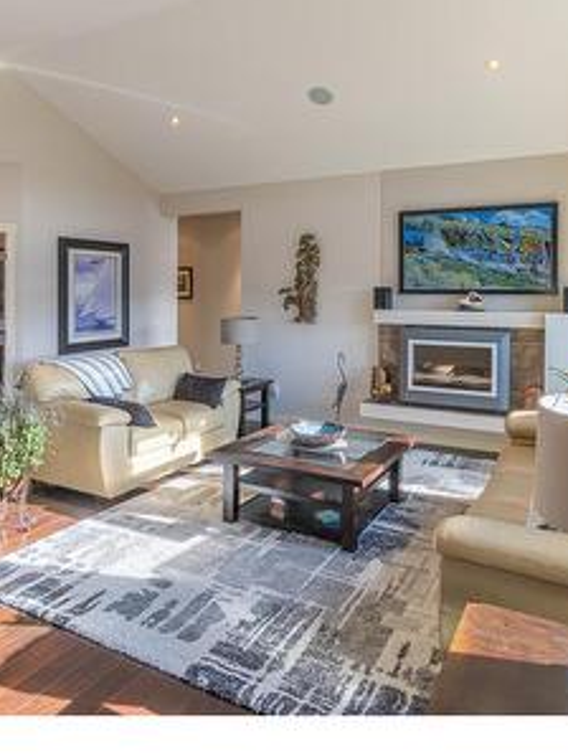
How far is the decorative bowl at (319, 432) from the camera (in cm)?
383.8
